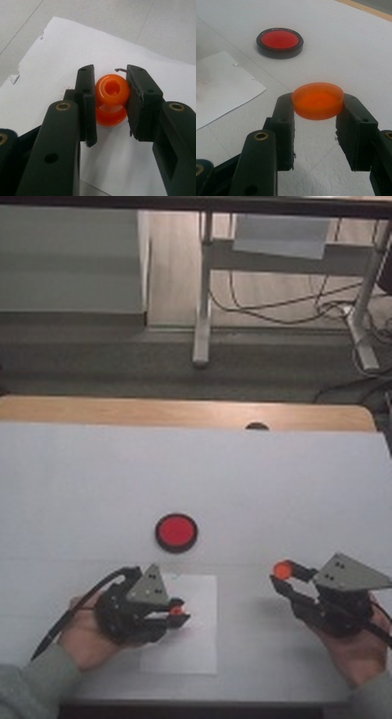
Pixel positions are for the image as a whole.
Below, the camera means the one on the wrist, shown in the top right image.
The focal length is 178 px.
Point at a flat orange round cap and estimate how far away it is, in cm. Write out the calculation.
Pixel: (317, 98)
Edges: (292, 101), (343, 101)
Span in the image = 343 - 292 = 51 px
Physical span ≈ 2.8 cm
Depth = focal length × physical span / span in the image = 178 × 2.8 / 51 = 9.8 cm
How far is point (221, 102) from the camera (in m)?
0.186
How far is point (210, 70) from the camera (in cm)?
22.0
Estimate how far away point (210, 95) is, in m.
0.191
